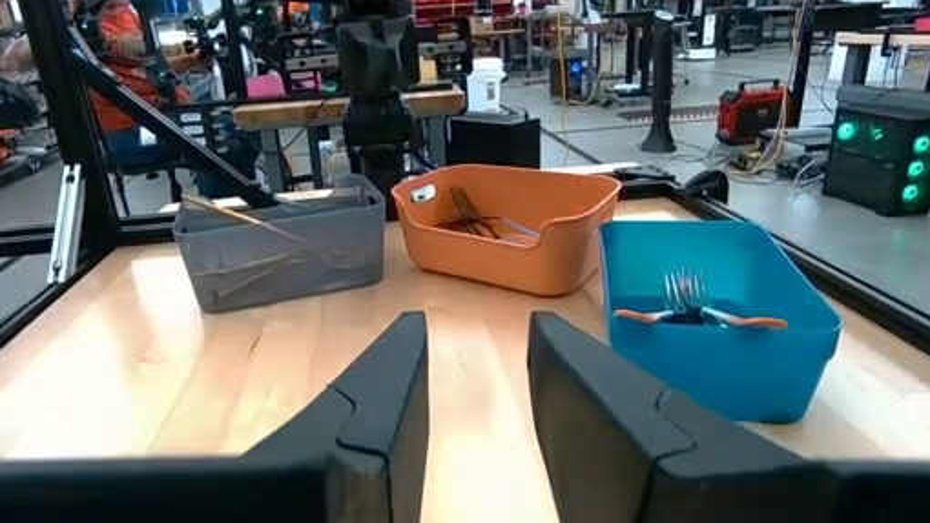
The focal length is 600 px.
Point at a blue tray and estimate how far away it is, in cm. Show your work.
Pixel: (748, 370)
Endpoints: (609, 322), (839, 322)
Size in the image = 839 - 609 = 230 px
Physical size ~ 12.8 cm
Distance from the camera = focal length * physical size / size in the image = 600 * 12.8 / 230 = 33.4 cm
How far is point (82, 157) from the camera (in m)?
0.706
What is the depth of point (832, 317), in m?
0.333
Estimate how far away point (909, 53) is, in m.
3.429
